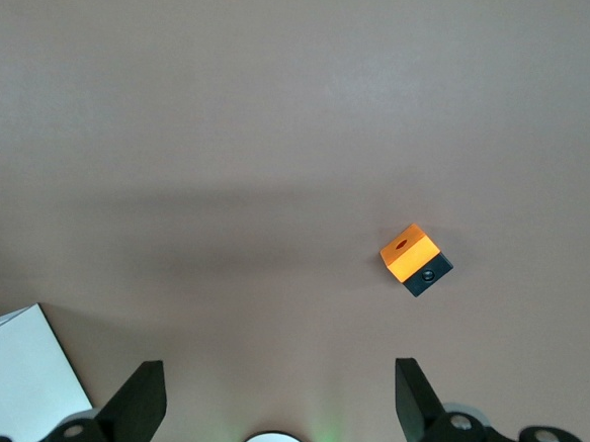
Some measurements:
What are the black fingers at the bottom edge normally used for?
They are normally used for gripping and picking up objects.

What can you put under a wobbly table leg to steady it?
A folded piece of cardboard

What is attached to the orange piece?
A small black piece with a round hole or screw is joined to the orange piece.

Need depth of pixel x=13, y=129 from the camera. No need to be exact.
61 centimeters

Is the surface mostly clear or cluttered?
Mostly clear

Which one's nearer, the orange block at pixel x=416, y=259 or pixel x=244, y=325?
The orange block at pixel x=416, y=259

